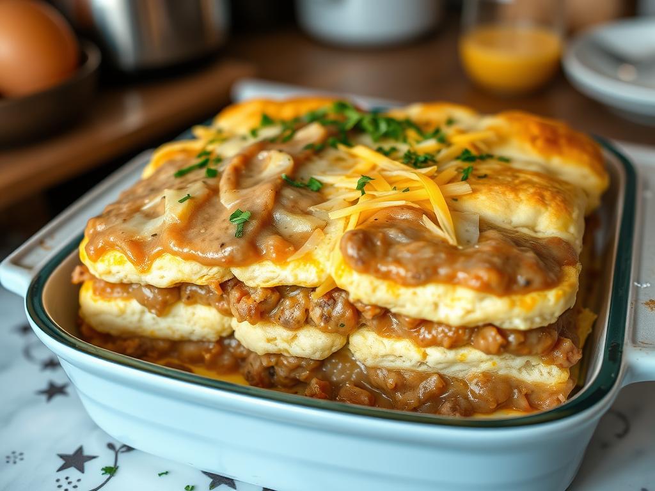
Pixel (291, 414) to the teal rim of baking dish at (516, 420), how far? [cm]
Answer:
About 7.4 centimeters
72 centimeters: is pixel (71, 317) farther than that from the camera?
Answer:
No
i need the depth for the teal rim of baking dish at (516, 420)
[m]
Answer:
About 0.341 meters
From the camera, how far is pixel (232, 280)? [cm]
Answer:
About 40.1 centimeters
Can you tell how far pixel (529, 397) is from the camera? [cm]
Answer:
About 38.8 centimeters
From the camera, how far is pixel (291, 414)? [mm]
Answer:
About 351 millimeters
